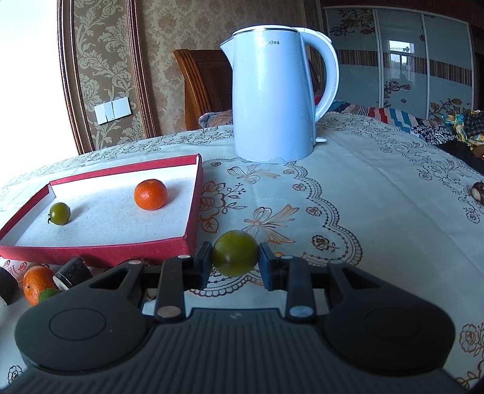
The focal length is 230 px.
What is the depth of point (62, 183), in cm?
32.9
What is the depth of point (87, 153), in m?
0.593
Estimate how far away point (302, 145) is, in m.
0.367
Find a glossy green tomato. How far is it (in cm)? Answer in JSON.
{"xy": [236, 251], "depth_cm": 12.6}
